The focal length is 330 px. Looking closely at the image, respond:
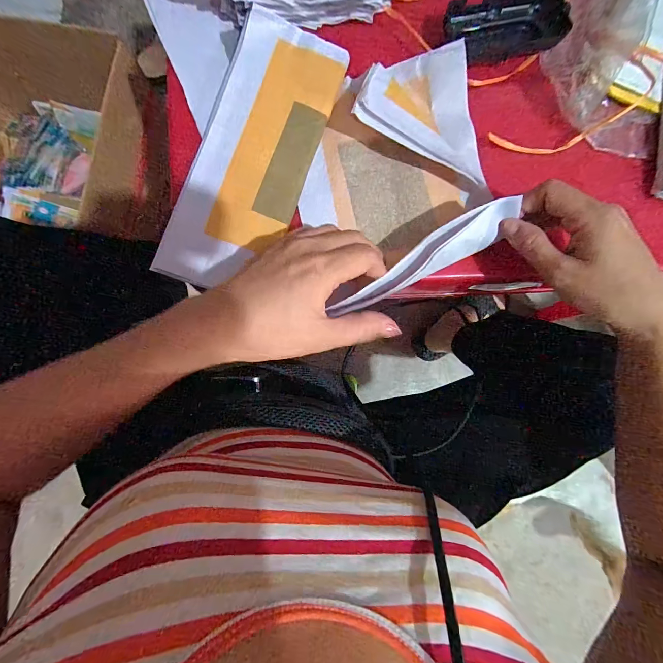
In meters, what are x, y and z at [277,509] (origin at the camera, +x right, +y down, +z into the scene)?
(-0.030, 0.099, 0.185)

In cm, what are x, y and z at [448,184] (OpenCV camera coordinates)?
(10.7, -13.4, 30.4)

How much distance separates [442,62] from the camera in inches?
11.58

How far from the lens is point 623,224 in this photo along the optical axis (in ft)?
0.739

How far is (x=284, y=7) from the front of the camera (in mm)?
281

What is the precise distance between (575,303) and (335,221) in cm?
19.9

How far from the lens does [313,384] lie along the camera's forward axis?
1.408 feet

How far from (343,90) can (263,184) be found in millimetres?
119

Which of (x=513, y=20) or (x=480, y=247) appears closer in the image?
(x=480, y=247)

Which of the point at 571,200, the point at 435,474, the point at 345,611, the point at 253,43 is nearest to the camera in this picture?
the point at 345,611

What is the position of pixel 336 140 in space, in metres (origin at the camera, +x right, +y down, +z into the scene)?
(0.004, -0.171, 0.299)

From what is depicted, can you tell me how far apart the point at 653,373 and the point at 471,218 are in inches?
6.54

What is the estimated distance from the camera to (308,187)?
297 mm

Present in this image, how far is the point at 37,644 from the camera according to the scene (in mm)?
128

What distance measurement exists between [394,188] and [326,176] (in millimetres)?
62

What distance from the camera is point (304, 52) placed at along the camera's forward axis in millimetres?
291

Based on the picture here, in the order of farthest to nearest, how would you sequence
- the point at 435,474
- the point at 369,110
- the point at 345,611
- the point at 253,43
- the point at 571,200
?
the point at 435,474, the point at 253,43, the point at 369,110, the point at 571,200, the point at 345,611

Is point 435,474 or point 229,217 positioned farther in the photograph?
point 435,474

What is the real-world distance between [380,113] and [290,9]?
12.4 centimetres

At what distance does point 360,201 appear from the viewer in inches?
11.75

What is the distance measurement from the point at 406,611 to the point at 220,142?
344 mm

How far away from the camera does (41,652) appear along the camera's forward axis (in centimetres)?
12.6

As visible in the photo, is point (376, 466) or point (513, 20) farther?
point (513, 20)
